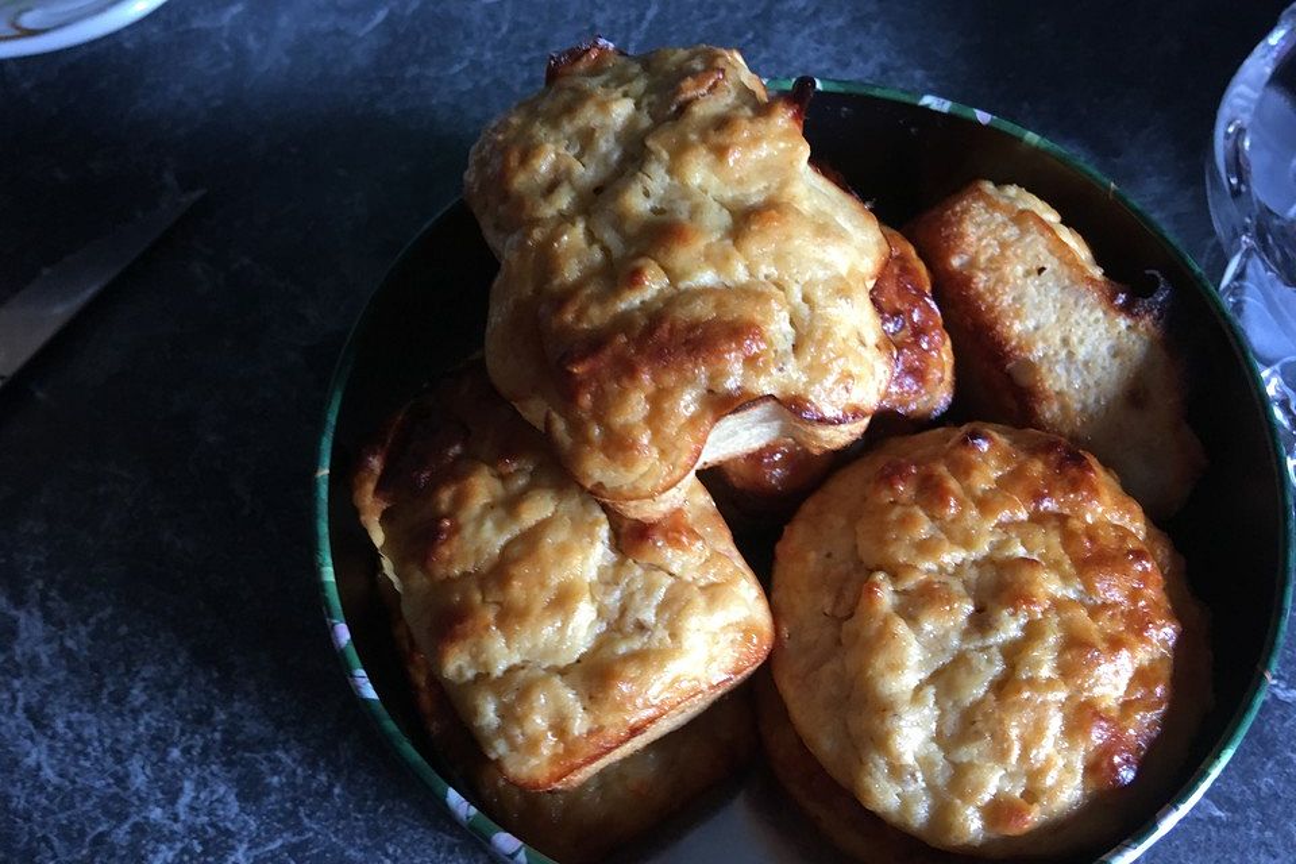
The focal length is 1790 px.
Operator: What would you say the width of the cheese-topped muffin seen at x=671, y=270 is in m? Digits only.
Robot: 0.067
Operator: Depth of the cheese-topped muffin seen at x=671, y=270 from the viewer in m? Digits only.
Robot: 0.301
